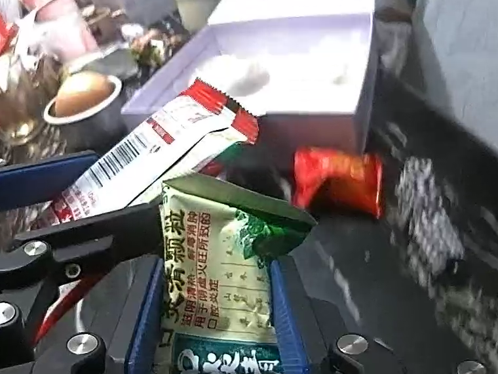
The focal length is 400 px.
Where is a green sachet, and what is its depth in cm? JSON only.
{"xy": [223, 231], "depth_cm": 12.0}
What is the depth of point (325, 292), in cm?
23.9
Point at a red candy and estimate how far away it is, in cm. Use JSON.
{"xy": [332, 178], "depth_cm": 27.9}
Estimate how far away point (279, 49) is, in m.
0.509
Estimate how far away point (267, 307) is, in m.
0.110
